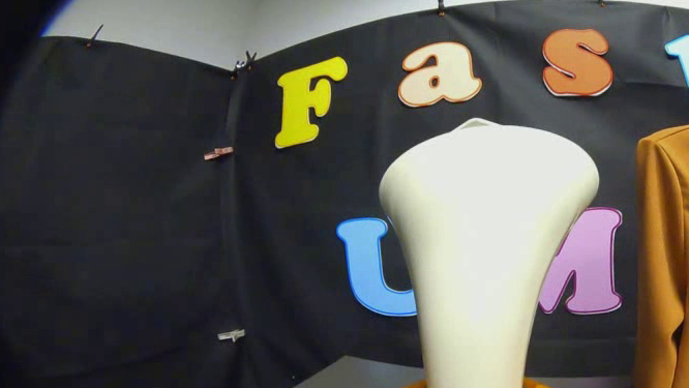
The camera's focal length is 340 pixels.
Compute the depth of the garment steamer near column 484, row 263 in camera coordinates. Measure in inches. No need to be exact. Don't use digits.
Four inches
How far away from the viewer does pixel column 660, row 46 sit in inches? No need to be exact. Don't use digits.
Twenty-two inches
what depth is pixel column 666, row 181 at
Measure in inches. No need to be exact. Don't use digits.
Eight inches
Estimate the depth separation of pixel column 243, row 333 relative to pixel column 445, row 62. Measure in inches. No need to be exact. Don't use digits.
Fourteen inches
